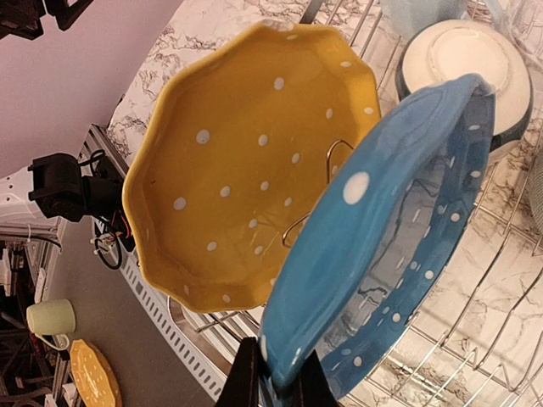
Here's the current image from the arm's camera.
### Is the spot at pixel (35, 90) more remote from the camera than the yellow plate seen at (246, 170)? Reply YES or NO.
YES

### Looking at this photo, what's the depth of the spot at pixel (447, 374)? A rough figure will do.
8 in or so.

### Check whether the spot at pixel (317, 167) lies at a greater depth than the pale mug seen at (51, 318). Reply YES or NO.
NO

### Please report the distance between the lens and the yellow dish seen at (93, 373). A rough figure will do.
That's 18 in.

